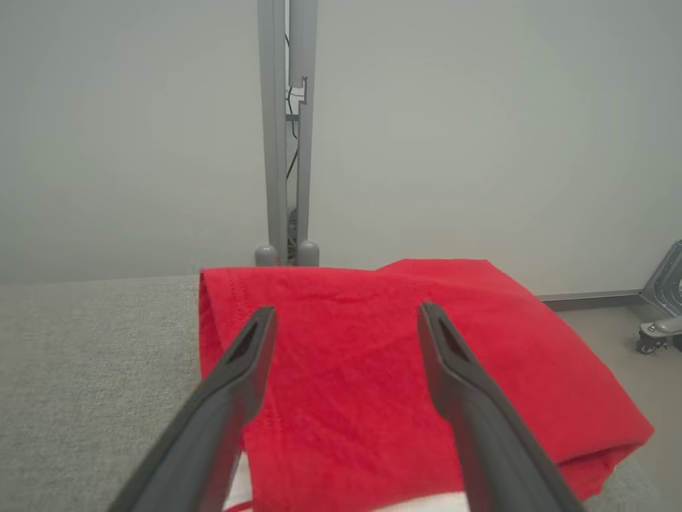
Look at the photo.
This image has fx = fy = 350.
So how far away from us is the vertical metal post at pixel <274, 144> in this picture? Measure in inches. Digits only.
21.5
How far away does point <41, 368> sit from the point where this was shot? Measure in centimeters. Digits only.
21.0
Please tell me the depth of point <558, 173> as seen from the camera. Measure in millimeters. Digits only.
655
